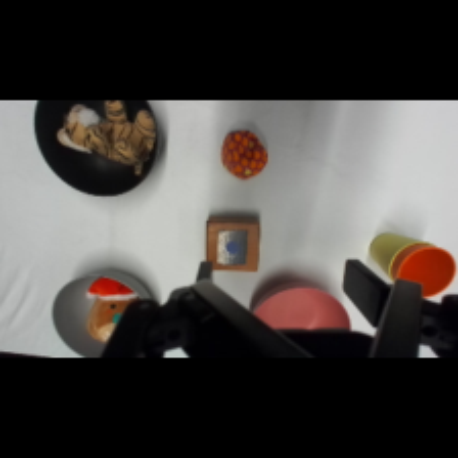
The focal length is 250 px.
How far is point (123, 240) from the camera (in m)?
0.46
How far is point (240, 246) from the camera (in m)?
0.41
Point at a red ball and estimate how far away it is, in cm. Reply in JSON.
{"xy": [244, 154], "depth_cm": 36.7}
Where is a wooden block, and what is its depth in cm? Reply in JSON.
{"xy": [234, 244], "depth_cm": 41.3}
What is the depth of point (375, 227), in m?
0.44
